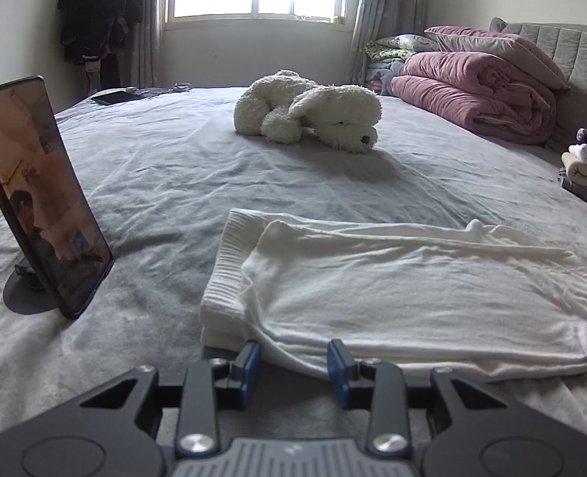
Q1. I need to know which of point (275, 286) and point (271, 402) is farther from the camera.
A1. point (275, 286)

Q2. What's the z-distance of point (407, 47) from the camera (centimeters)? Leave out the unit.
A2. 172.2

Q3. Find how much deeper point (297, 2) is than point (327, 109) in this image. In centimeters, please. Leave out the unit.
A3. 169.3

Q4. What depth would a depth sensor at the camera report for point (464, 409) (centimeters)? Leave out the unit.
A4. 6.0

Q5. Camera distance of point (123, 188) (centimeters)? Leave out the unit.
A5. 34.9

